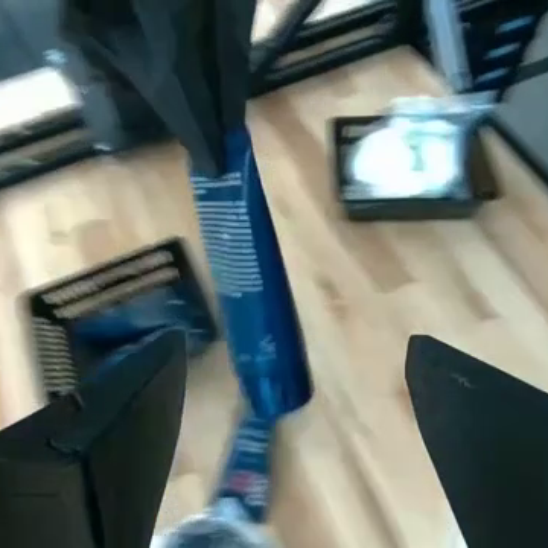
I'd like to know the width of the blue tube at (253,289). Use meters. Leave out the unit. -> 0.026
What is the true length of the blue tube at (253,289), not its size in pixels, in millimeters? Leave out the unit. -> 91
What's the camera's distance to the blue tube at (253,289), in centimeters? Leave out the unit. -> 17.2
